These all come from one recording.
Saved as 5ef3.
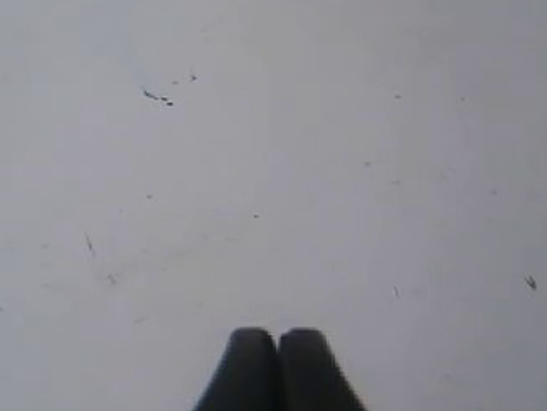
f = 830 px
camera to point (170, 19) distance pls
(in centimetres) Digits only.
34.6
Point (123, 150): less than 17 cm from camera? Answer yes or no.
no
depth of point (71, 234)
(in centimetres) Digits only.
28.2
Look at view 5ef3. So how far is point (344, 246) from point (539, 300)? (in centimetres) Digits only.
6.3
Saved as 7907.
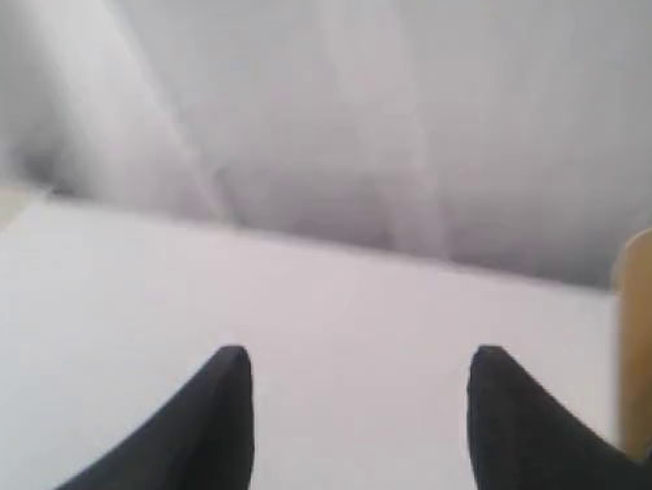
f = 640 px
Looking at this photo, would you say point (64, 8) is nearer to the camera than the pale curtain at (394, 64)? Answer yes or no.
no
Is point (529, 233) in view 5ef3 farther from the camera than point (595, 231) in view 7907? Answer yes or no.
no
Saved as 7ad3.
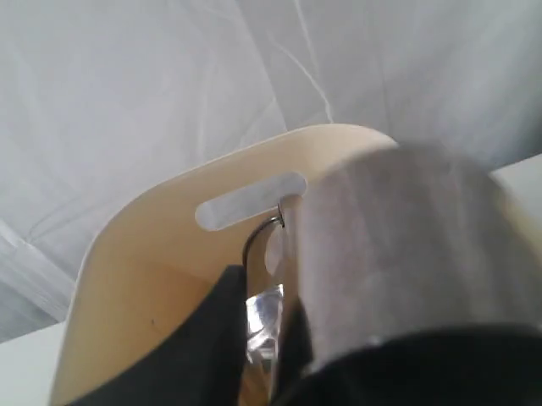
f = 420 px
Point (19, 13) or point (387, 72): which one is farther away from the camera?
point (387, 72)
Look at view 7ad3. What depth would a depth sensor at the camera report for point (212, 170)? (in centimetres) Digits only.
25.5
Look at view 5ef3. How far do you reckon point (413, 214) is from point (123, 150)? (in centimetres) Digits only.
10.7
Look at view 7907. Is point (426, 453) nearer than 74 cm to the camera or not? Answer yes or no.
yes
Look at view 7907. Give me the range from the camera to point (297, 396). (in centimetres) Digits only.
49.3
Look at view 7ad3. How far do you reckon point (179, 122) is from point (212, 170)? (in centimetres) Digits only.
12.5
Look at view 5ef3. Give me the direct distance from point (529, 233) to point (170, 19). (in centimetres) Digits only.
17.0
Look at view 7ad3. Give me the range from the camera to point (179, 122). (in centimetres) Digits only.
36.4
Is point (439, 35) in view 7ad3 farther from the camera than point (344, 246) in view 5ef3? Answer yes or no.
yes
